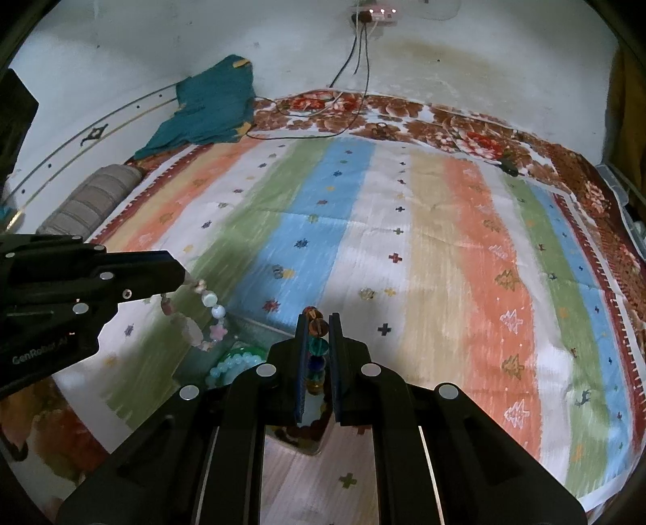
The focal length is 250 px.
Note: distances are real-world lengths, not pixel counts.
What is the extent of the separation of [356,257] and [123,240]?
1.581 feet

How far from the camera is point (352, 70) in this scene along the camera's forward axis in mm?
765

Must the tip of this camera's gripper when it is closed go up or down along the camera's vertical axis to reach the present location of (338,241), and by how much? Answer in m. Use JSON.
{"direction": "up", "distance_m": 0.071}

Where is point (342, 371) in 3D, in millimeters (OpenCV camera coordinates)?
(7, 37, 80)

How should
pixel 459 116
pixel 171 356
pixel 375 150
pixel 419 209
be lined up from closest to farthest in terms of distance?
pixel 171 356, pixel 419 209, pixel 375 150, pixel 459 116

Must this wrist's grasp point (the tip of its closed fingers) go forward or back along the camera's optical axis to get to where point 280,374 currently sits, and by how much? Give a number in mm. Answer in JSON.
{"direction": "back", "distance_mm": 51}

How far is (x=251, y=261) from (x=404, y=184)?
1.144ft

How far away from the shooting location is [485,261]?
338 millimetres

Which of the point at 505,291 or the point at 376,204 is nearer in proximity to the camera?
the point at 505,291

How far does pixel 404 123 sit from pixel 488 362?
77.9 centimetres

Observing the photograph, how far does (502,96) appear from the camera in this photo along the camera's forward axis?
0.611m

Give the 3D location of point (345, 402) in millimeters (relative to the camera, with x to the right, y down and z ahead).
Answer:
(7, 44, 70)

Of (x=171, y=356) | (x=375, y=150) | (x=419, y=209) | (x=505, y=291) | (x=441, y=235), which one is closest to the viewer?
(x=171, y=356)

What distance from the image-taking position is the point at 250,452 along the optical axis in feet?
0.149

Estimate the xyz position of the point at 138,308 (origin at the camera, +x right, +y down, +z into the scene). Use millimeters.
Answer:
(-274, 67, 292)

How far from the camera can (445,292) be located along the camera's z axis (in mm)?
306

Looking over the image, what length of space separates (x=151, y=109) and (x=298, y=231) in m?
1.075

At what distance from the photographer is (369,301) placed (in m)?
0.306

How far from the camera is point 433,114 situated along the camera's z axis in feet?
2.356

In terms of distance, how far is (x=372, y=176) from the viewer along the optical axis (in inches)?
20.17

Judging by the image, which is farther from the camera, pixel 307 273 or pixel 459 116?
pixel 459 116

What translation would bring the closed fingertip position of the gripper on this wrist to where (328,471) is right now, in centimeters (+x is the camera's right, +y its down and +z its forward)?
(0.5, 15.2, 3.9)

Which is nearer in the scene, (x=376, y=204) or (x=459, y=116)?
(x=376, y=204)

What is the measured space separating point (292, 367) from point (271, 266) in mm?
278

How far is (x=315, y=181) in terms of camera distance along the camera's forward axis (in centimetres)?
50.8

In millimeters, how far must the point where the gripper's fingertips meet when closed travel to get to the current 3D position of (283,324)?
173

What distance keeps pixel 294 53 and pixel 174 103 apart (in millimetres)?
640
